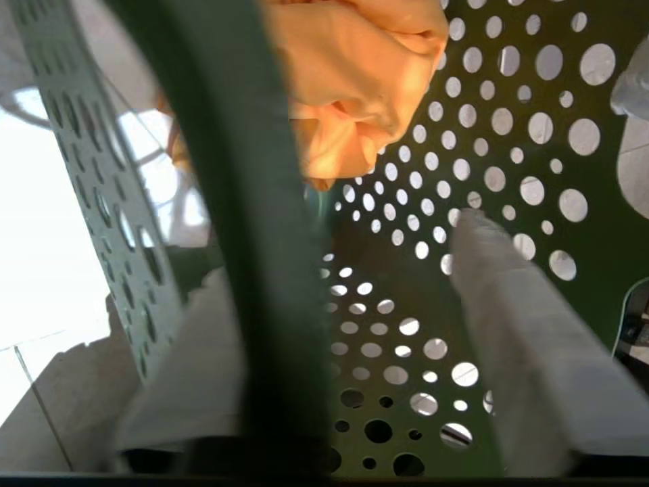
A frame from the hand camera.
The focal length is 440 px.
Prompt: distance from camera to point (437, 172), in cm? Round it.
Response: It's 29cm away.

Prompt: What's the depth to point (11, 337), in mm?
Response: 394mm or so.

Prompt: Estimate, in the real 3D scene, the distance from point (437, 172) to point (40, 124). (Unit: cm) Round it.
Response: My estimate is 32cm.

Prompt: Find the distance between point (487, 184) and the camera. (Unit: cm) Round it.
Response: It's 26cm away.

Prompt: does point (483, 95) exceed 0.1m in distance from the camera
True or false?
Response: true

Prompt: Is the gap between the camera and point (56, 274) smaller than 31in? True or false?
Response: true

